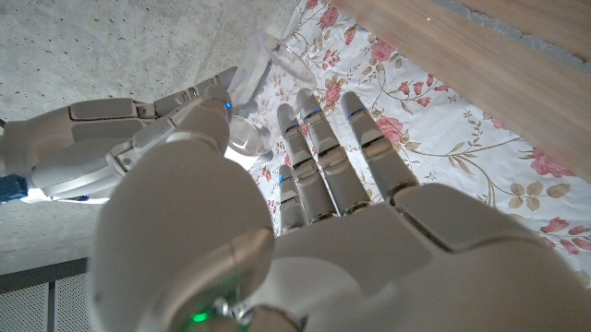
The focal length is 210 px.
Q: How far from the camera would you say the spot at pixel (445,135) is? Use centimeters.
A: 41.9
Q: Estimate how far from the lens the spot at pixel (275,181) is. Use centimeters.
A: 75.1
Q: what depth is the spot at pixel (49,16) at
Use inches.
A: 18.7
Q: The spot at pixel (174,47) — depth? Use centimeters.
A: 64.6
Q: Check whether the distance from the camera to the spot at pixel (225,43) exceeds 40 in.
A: No
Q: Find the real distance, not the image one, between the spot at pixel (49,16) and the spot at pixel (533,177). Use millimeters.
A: 1028
